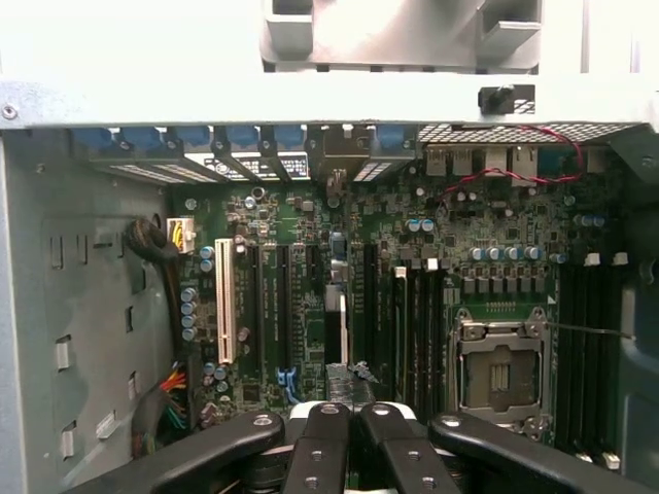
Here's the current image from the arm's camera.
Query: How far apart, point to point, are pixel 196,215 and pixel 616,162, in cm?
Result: About 30.3 cm
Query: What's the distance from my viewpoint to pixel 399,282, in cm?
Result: About 27.5 cm
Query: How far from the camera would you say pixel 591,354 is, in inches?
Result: About 11.7 in
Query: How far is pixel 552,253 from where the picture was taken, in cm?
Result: About 29.3 cm
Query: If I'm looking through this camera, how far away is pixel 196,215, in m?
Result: About 0.285 m
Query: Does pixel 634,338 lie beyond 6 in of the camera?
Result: Yep
